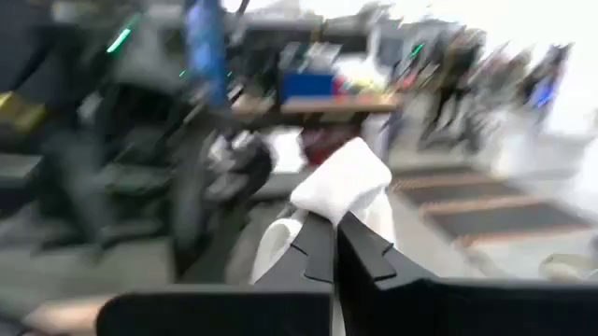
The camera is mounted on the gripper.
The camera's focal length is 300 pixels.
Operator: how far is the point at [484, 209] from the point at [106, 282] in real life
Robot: 2.986 m
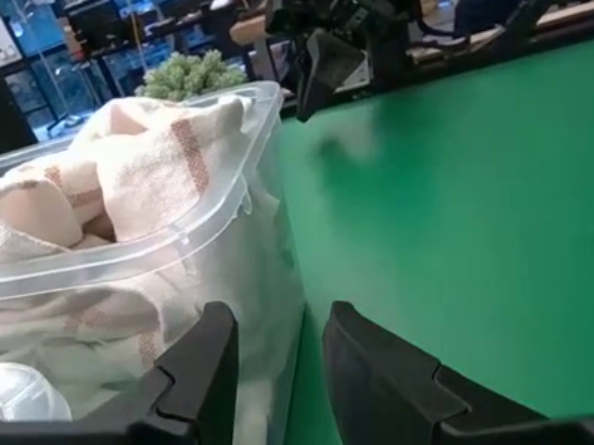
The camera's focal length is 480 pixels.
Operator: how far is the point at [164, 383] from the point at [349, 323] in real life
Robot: 0.040 m
